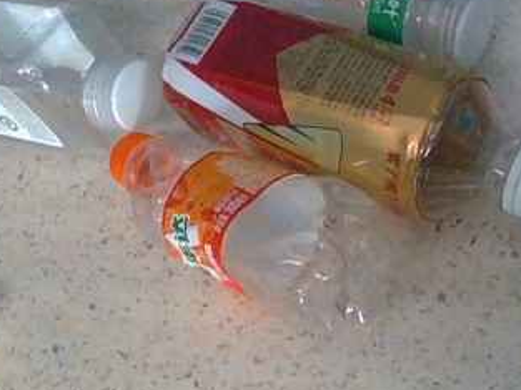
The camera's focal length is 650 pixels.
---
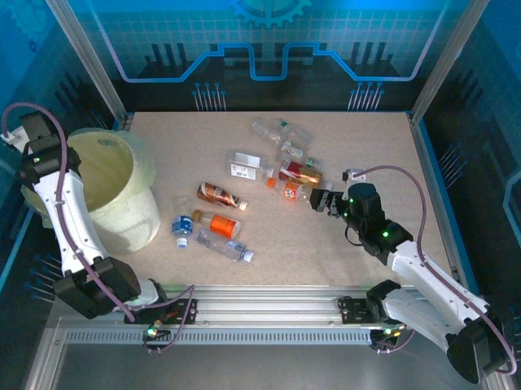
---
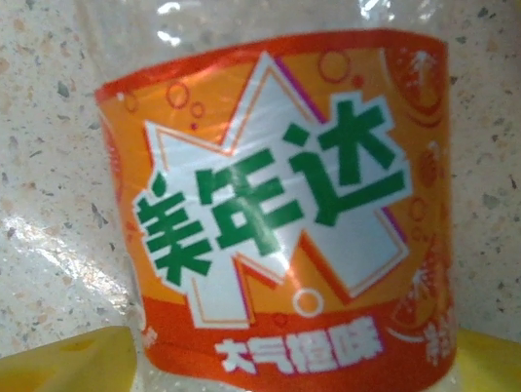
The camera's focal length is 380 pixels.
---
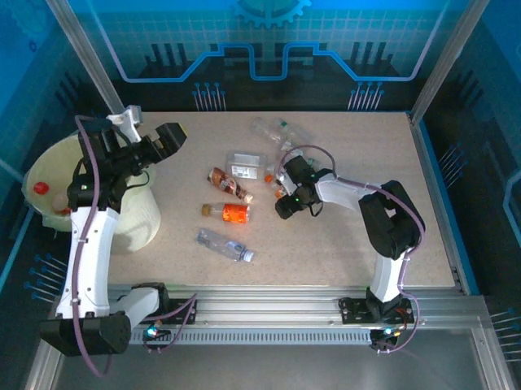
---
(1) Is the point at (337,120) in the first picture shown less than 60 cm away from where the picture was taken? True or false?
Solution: true
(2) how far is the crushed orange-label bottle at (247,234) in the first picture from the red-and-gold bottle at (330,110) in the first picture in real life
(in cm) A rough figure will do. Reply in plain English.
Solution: A straight line from the red-and-gold bottle at (330,110) in the first picture to the crushed orange-label bottle at (247,234) in the first picture would be 6 cm long.
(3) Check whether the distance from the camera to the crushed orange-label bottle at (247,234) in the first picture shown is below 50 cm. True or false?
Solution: true
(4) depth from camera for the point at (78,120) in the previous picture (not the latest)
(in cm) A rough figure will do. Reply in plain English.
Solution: The z-distance from the camera to the point at (78,120) in the previous picture (not the latest) is 10 cm.
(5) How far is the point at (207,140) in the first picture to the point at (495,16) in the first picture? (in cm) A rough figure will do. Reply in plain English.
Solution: The 3D distance between the point at (207,140) in the first picture and the point at (495,16) in the first picture comes to 15 cm.
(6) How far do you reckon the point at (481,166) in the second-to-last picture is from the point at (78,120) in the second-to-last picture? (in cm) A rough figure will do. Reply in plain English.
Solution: Straight-line distance, the point at (481,166) in the second-to-last picture to the point at (78,120) in the second-to-last picture: 11 cm.
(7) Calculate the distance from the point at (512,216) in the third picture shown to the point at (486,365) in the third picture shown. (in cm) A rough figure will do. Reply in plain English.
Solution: Taking depth into account, the point at (512,216) in the third picture shown and the point at (486,365) in the third picture shown are 4 cm apart.
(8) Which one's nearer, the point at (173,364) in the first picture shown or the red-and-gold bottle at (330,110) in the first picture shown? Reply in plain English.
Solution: Of the point at (173,364) in the first picture shown and the red-and-gold bottle at (330,110) in the first picture shown, nearest the camera position is the red-and-gold bottle at (330,110) in the first picture shown.
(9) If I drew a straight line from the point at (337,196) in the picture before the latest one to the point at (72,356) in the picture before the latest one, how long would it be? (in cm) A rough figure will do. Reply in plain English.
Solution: The Euclidean distance from the point at (337,196) in the picture before the latest one to the point at (72,356) in the picture before the latest one measures 6 cm.
